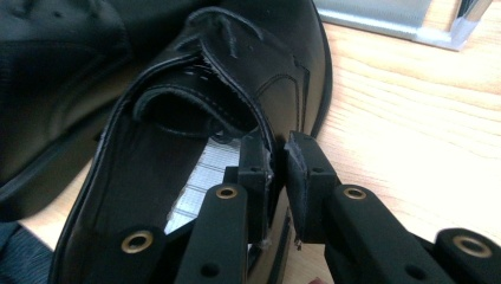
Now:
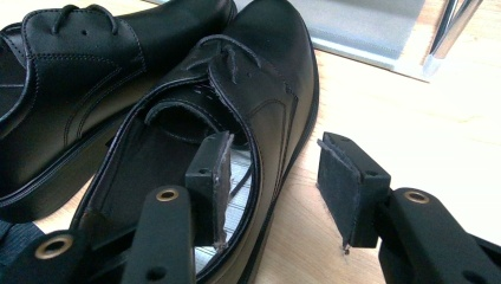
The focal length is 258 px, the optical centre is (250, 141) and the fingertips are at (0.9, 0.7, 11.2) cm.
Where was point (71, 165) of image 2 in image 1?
[56, 162]
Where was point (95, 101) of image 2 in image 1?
[76, 93]
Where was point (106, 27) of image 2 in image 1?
[84, 8]
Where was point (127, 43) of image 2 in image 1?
[108, 26]
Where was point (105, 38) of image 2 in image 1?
[83, 21]
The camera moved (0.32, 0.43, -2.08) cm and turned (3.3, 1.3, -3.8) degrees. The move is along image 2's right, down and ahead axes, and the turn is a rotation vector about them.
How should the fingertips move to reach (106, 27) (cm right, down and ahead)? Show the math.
In image 1: (84, 8)
Lens distortion: small, but the point shifts too little to triangulate reliably
Depth: about 19.8 cm
Right of the camera = (x - centre x) * depth / focal length = (106 - 250) * 19.8 / 258 = -11.1 cm
Down from the camera = (y - centre y) * depth / focal length = (27 - 141) * 19.8 / 258 = -8.7 cm
From the fingertips = (right, down, depth) - fingertips = (-11.1, -8.7, 19.8) - (0.9, 0.7, 11.2) = (-12.0, -9.4, 8.6) cm
Between the fingers? no
